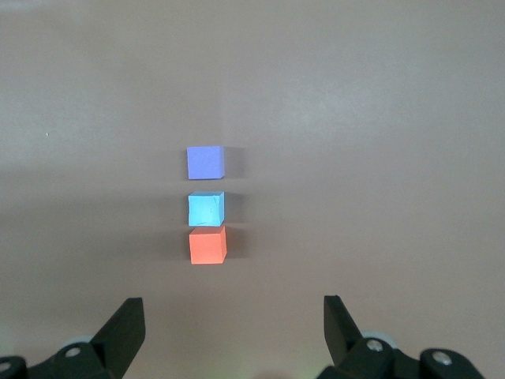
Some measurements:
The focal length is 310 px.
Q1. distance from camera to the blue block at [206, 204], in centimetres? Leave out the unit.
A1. 57.7

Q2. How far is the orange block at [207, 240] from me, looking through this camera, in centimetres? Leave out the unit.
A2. 59.0

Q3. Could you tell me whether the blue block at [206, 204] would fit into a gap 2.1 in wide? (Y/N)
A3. N

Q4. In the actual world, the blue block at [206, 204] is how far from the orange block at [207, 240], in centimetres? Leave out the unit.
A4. 7.0

